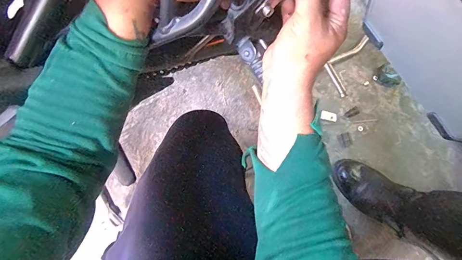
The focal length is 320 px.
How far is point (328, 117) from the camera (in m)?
0.93
